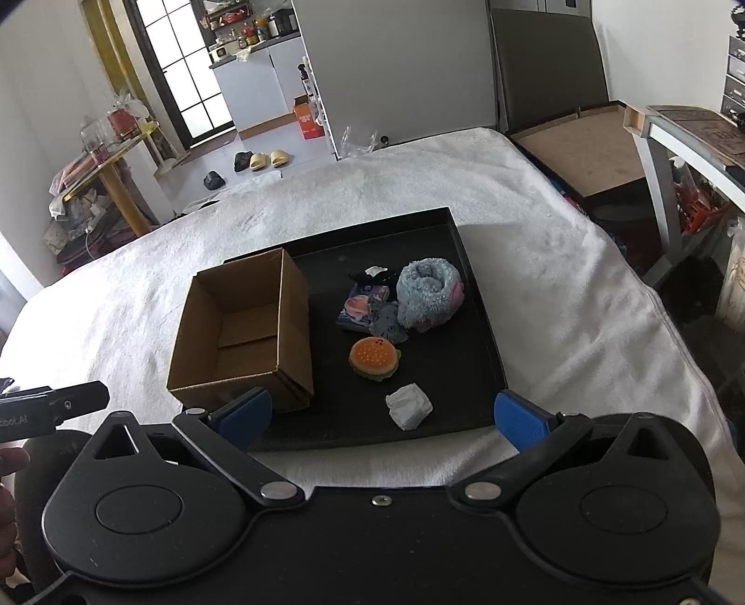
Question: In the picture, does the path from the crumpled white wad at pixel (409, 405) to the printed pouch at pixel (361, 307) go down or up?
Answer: Up.

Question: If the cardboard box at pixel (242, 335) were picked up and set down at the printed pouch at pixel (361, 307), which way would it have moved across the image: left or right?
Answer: Right.

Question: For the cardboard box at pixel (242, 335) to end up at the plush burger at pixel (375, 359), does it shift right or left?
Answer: Right.

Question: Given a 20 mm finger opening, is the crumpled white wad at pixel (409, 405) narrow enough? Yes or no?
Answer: No.

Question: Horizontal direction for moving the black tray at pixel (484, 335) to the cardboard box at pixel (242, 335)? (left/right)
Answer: Left.

